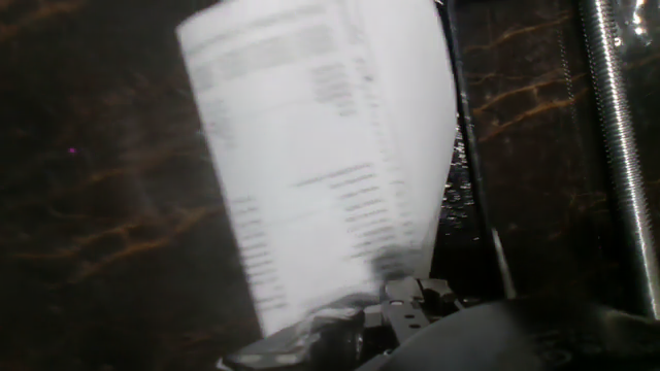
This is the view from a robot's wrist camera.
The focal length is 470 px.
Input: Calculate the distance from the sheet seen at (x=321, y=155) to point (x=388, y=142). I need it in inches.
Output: 1.6 inches
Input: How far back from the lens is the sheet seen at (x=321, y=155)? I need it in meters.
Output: 0.275 meters
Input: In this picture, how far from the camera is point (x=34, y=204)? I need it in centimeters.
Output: 28.1 centimeters
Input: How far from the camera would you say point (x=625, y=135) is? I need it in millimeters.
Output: 259 millimeters
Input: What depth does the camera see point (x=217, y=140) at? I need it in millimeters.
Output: 278 millimeters
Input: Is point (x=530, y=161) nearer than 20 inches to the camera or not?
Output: yes
